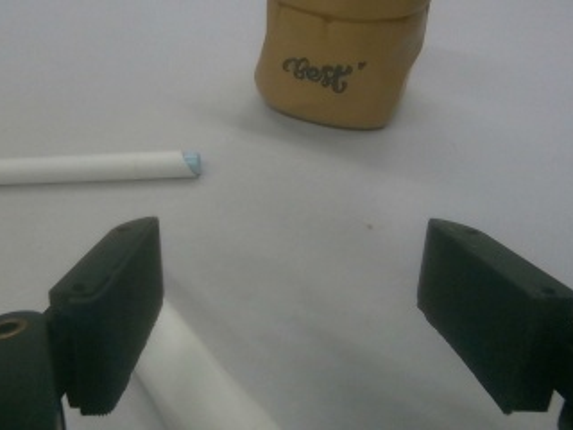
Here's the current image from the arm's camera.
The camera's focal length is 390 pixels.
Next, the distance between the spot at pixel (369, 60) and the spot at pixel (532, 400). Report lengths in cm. Approximately 14.3 cm
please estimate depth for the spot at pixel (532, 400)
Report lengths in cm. Approximately 7.3 cm
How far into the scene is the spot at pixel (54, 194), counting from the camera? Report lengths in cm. Approximately 18.1 cm
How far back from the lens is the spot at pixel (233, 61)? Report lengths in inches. Approximately 10.2 in
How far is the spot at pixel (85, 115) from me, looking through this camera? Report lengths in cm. Approximately 22.1 cm
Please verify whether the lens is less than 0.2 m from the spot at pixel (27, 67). No
